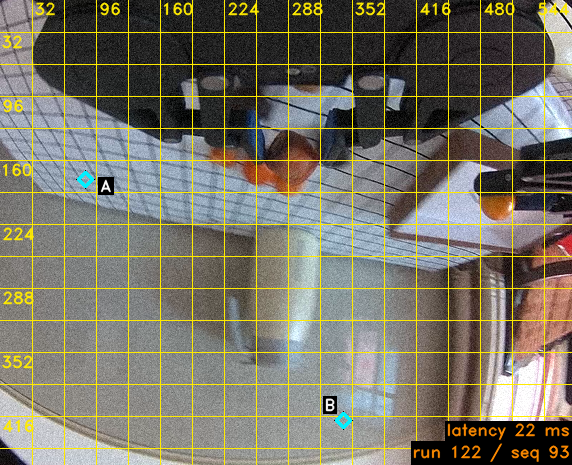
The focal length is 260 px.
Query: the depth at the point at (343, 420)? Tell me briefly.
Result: The depth is 54.0cm.
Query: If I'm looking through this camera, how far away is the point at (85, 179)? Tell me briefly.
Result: Roughly 40.1cm from the viewpoint.
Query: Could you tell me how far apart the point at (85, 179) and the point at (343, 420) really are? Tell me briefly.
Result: It's about 81.3cm.
